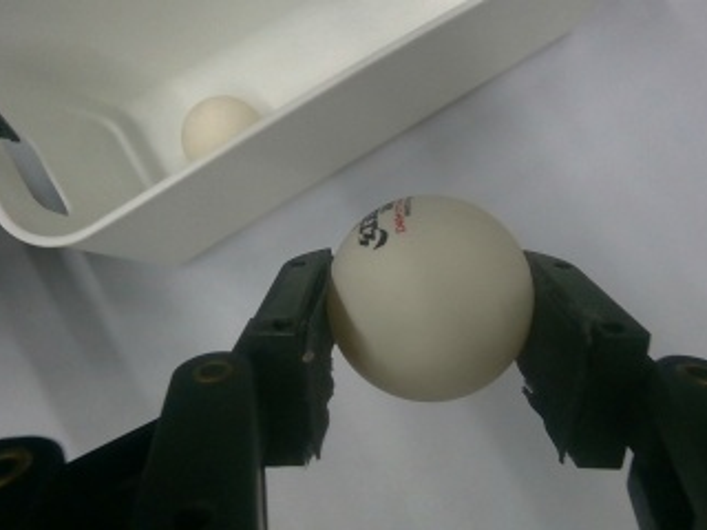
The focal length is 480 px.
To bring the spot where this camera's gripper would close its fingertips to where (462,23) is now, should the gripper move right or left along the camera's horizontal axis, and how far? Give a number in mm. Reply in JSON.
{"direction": "right", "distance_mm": 24}

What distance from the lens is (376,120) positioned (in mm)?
208

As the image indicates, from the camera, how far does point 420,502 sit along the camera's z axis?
227 millimetres

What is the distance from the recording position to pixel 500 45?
208 millimetres

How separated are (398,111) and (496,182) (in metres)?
0.07

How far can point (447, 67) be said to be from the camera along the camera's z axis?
0.20m

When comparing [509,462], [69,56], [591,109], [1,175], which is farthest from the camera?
[591,109]

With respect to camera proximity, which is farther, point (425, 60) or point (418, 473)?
point (418, 473)

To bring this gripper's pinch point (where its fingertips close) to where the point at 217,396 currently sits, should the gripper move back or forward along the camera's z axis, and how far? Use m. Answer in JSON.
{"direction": "back", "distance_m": 0.048}

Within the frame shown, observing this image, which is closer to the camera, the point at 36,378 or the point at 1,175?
the point at 1,175

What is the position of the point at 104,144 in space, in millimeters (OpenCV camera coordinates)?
(-124, -60, 246)

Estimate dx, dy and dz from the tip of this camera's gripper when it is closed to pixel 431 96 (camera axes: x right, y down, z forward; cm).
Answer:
(2.2, -8.4, 10.8)

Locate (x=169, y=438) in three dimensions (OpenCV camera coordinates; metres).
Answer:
(-0.021, 0.020, 0.057)

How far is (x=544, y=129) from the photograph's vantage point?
0.825ft

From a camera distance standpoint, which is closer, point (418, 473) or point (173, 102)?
point (418, 473)

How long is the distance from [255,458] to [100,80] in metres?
0.23

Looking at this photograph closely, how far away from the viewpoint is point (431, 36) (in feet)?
0.54

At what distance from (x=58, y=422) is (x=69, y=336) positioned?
0.04m

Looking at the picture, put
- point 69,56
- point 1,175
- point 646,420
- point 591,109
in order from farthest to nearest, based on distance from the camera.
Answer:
point 591,109 > point 69,56 > point 1,175 > point 646,420

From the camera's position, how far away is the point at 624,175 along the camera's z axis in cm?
24.7

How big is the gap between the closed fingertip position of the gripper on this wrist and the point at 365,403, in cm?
13.8

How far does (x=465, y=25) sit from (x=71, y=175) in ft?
0.56

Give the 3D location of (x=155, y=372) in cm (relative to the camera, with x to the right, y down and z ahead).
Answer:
(-9.7, 5.3, 24.1)

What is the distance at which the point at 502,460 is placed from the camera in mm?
229

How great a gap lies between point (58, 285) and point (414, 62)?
204mm

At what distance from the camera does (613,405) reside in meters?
0.07
